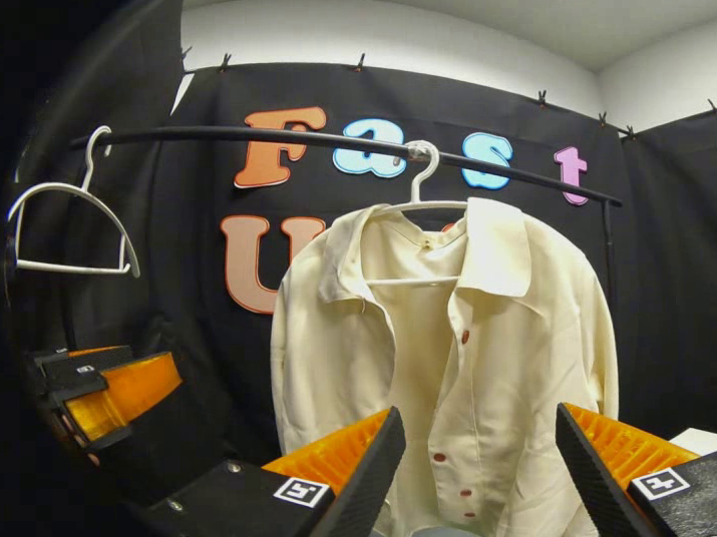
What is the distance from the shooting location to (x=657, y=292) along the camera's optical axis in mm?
929

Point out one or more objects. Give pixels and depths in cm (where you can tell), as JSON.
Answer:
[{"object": "bare white hanger", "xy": [67, 231]}, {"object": "cream shirt", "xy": [449, 366], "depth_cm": 31.3}, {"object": "black rail", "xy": [249, 135], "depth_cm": 34.9}]

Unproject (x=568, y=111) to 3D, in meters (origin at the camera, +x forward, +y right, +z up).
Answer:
(1.076, 0.895, 0.852)

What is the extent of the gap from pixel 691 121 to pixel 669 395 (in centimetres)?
150.8

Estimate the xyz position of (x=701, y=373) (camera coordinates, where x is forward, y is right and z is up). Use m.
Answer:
(0.643, 1.290, -0.520)

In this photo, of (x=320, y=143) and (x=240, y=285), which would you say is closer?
(x=320, y=143)

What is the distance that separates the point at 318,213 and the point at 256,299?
0.34 metres

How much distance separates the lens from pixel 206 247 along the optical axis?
3.053 feet

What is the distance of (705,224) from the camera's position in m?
0.70

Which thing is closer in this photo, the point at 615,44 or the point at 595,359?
the point at 595,359

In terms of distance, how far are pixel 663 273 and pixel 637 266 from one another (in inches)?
5.27

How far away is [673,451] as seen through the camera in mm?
53

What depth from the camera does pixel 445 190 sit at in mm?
980

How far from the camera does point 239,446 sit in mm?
918

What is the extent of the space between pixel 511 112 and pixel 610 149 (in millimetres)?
582

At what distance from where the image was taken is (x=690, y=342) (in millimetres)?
730

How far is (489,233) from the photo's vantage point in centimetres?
31.3
